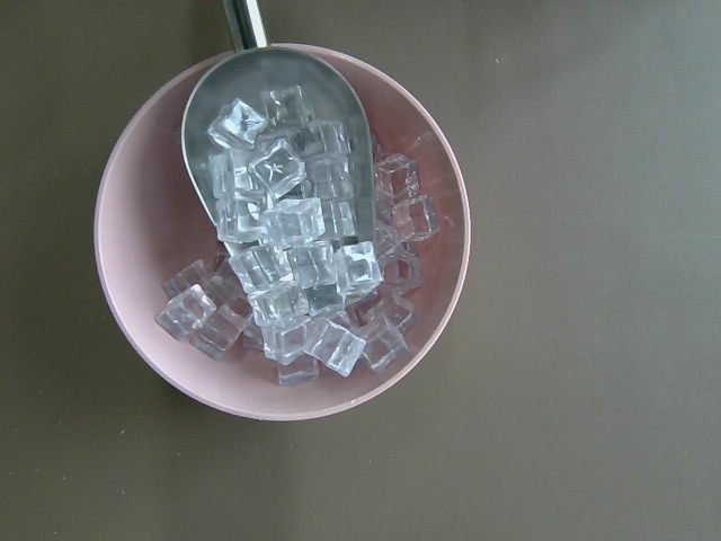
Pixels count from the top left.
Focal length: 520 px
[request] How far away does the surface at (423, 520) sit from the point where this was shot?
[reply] 14.3 inches.
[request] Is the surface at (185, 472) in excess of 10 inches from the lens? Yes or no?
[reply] Yes.
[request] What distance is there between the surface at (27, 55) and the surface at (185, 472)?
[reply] 12.5 inches.
